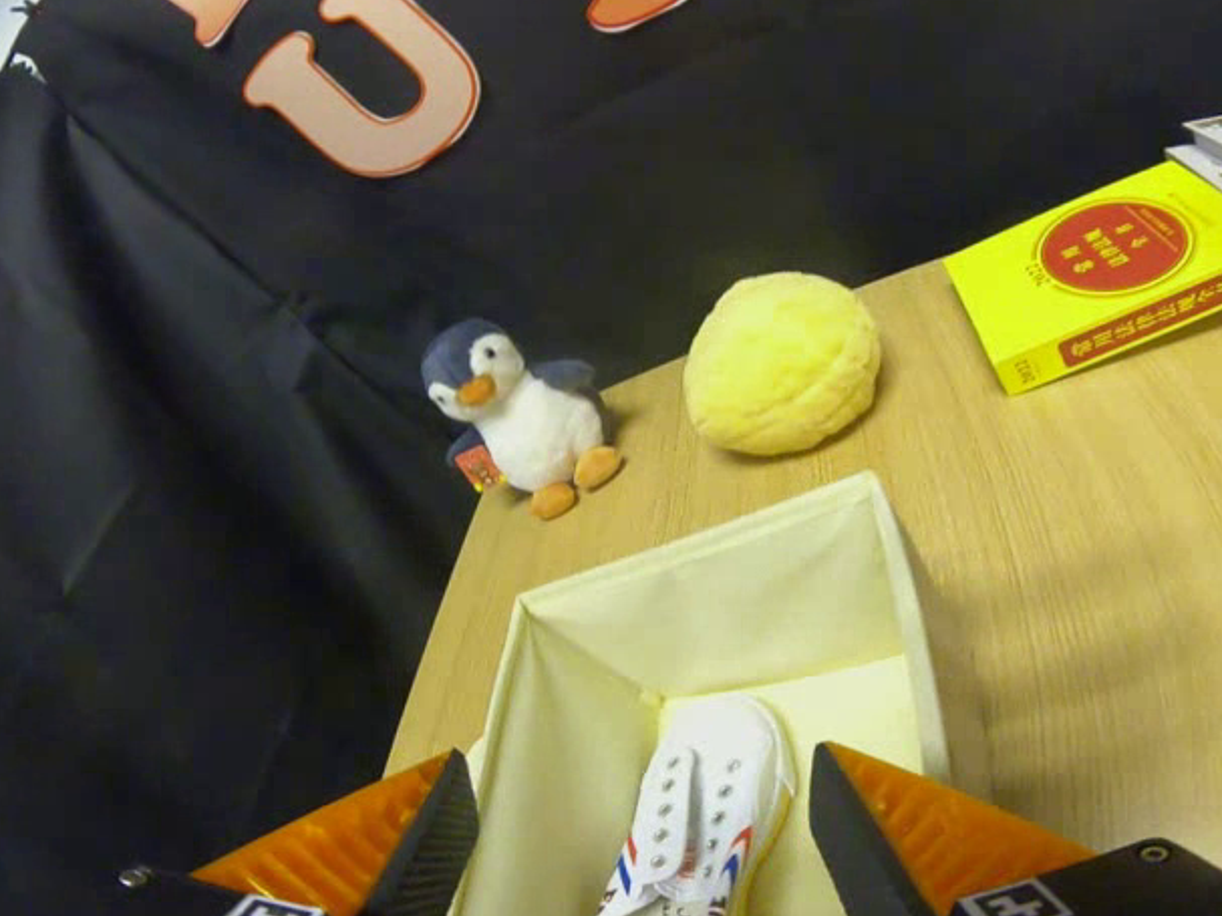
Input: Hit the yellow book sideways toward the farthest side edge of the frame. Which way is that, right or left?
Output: left
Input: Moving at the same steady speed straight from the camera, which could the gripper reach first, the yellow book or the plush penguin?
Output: the yellow book
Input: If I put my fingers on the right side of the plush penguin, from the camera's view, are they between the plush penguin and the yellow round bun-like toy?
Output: yes
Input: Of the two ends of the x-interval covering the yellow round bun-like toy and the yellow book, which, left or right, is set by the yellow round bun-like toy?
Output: left
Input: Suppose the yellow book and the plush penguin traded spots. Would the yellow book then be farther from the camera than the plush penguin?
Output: yes
